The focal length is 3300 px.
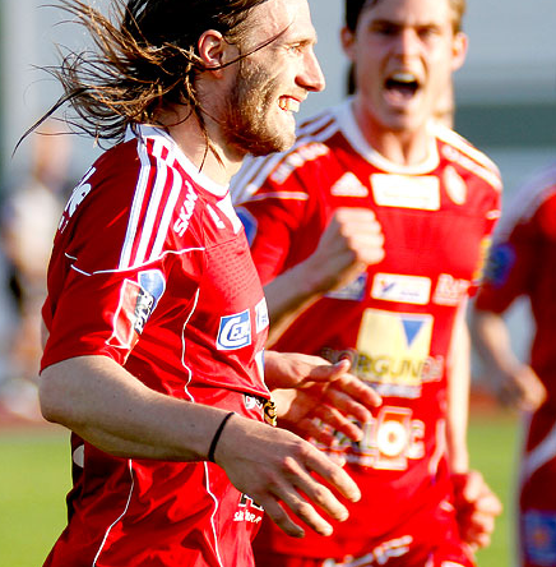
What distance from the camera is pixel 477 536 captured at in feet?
28.9

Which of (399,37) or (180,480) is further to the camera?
(399,37)

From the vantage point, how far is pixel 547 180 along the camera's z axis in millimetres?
12263

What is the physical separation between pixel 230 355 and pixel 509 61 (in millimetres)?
32522

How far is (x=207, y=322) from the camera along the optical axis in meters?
6.04

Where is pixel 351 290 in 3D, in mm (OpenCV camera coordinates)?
(191, 18, 8584)

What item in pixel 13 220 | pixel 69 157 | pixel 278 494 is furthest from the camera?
pixel 69 157

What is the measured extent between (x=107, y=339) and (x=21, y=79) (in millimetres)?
35354

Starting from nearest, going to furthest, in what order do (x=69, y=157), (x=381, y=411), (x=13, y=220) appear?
1. (x=381, y=411)
2. (x=13, y=220)
3. (x=69, y=157)

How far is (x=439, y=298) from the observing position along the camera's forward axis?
28.7 ft

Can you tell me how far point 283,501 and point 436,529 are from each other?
11.3ft

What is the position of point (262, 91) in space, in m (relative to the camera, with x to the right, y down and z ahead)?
(-0.03, -0.37, 6.30)

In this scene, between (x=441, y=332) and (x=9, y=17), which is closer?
(x=441, y=332)

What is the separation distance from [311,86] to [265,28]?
0.21 meters

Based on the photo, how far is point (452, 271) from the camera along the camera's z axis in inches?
346

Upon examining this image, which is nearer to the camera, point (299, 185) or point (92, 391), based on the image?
point (92, 391)

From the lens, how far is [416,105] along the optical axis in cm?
886

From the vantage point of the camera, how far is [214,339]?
6096 mm

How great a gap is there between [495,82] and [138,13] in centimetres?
3256

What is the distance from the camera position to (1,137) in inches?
1674

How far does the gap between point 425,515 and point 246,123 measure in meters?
2.56

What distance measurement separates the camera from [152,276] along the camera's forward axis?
5706mm

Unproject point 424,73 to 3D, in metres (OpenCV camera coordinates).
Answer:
(0.39, -0.57, 8.89)
